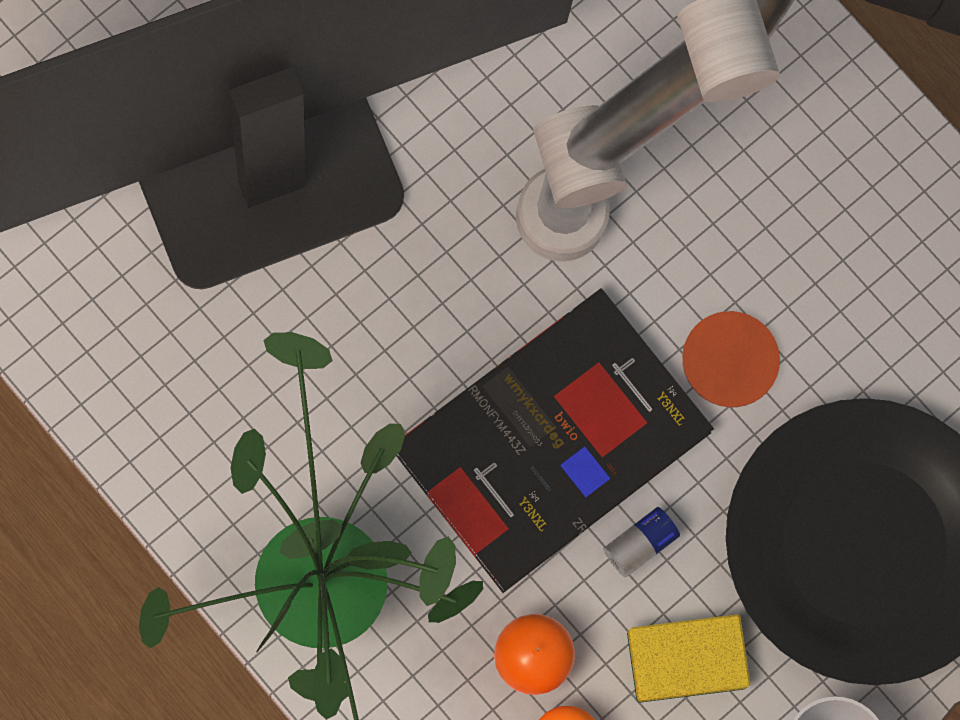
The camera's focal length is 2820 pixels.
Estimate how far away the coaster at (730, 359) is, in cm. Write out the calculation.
Actual span ~ 8.8 cm
Opposite edges: (682, 359), (779, 359)
Span in the image = 779 - 682 = 97 px
Distance from the camera = focal length * actual span / span in the image = 2820 * 8.8 / 97 = 255.8 cm
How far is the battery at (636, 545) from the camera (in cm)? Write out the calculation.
Actual span ~ 6.5 cm
Opposite edges: (612, 564), (670, 520)
Span in the image = sqrt((670 - 612)**2 + (564 - 520)**2) = 73 px
Distance from the camera = focal length * actual span / span in the image = 2820 * 6.5 / 73 = 251.1 cm
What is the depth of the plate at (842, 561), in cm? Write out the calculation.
Actual span ~ 24.9 cm
Opposite edges: (842, 400), (842, 680)
Span in the image = 680 - 400 = 280 px
Distance from the camera = focal length * actual span / span in the image = 2820 * 24.9 / 280 = 250.8 cm
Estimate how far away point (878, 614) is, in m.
2.490
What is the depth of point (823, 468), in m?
2.515
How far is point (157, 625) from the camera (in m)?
2.298
